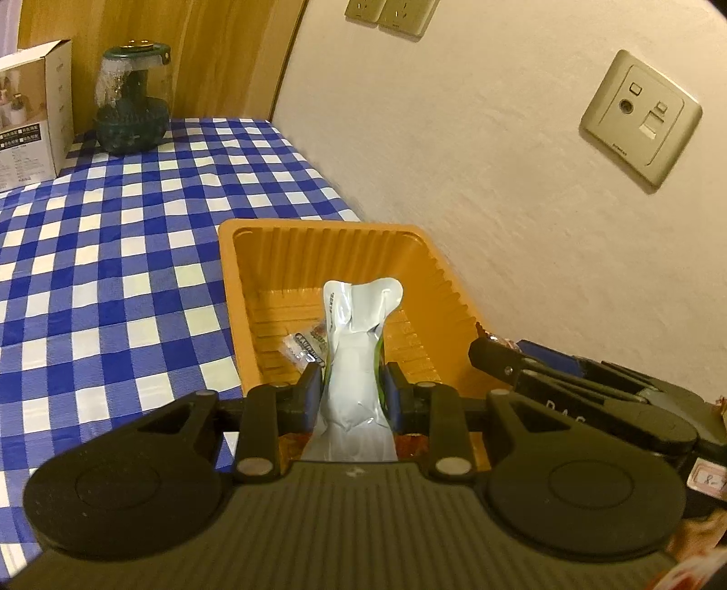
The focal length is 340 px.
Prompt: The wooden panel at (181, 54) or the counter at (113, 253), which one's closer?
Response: The counter at (113, 253) and the wooden panel at (181, 54) differ in depth, and the closer of them is the counter.

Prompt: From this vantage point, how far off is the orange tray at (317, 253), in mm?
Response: The camera is separated from the orange tray at (317, 253) by 321 millimeters.

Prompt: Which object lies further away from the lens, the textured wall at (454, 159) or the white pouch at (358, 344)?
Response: Comparing the white pouch at (358, 344) and the textured wall at (454, 159), the more distant object is the textured wall.

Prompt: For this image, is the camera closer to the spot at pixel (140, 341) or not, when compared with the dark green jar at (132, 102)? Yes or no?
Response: yes

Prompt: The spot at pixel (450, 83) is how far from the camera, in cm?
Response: The spot at pixel (450, 83) appears at a camera distance of 30.4 centimeters.

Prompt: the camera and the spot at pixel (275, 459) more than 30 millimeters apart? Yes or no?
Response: yes

